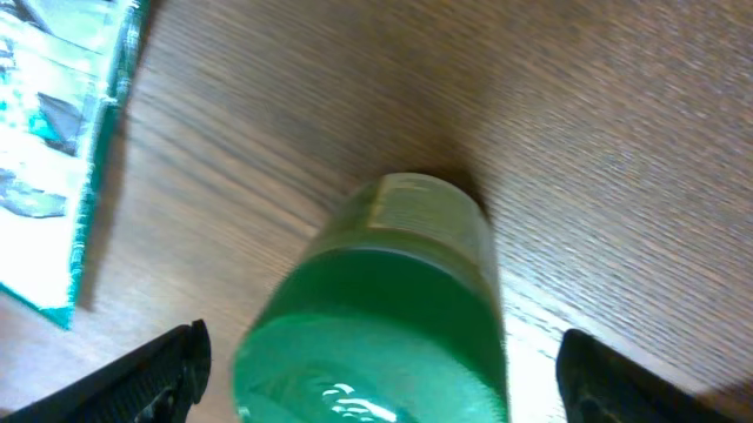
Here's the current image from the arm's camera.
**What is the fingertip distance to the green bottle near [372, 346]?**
I estimate 2.3 cm.

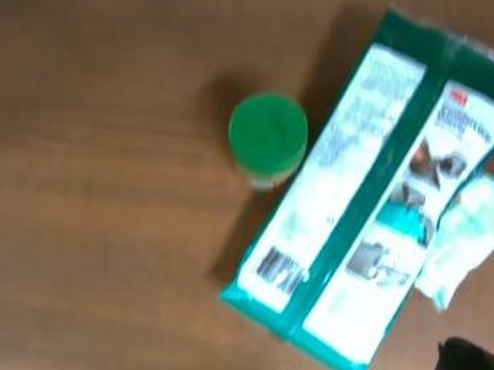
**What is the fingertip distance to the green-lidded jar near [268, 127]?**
I estimate 32.0 cm.

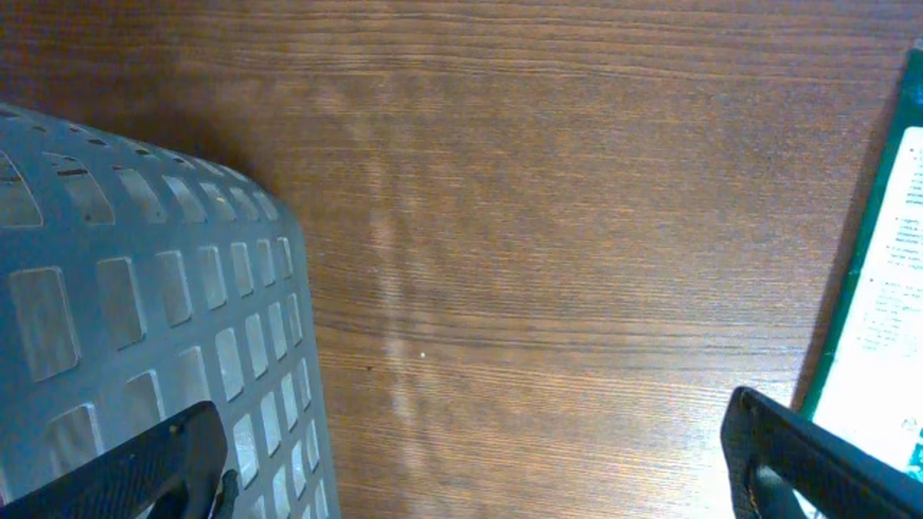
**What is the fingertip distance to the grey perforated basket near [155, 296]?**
I estimate 11.6 cm.

